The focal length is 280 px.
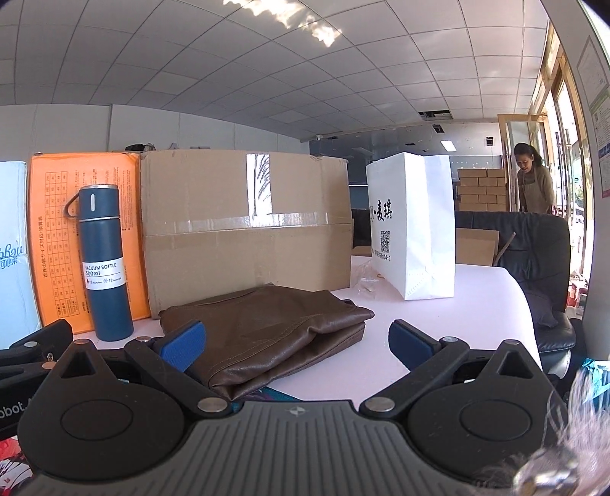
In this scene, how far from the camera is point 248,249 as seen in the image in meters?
0.495

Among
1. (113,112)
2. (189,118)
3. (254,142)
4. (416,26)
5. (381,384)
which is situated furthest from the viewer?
(254,142)

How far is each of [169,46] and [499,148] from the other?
6416 mm

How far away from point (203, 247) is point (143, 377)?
0.400m

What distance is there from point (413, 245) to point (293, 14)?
2.472 m

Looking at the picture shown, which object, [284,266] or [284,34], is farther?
[284,34]

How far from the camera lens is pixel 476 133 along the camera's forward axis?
4454mm

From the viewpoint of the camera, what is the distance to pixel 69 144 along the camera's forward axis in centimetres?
268.1

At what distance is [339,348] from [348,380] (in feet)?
0.184

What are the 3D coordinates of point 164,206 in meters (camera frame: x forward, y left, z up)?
(0.417, 0.208, 0.075)

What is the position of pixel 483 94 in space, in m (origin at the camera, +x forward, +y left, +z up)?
(2.940, -2.726, 2.290)

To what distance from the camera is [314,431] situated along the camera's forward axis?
49 mm

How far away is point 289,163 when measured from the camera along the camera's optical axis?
0.524m

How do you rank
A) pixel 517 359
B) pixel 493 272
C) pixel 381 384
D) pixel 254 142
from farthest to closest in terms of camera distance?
pixel 254 142
pixel 493 272
pixel 381 384
pixel 517 359

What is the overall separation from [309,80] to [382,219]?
3.441 metres

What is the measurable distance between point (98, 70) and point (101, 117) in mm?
1033

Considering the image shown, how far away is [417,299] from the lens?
0.474 metres

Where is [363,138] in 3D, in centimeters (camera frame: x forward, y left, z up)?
(552.1, -146.1, 242.9)

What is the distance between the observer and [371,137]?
5.466 meters

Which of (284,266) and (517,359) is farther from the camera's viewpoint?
(284,266)

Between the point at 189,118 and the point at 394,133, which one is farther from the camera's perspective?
the point at 394,133

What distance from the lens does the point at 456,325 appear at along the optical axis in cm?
35.7

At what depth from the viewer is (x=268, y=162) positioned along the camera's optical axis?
50.2 centimetres
